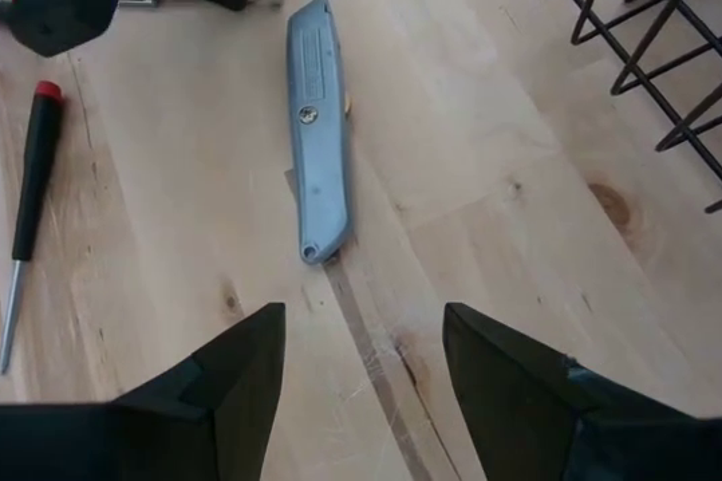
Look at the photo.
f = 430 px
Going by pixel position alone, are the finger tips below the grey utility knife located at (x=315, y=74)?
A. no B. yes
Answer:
B
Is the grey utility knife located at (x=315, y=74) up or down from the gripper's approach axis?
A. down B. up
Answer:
B
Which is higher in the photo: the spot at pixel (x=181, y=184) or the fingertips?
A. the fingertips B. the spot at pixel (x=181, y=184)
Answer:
B
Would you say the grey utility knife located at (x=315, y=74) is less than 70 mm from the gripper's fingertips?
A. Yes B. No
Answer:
B
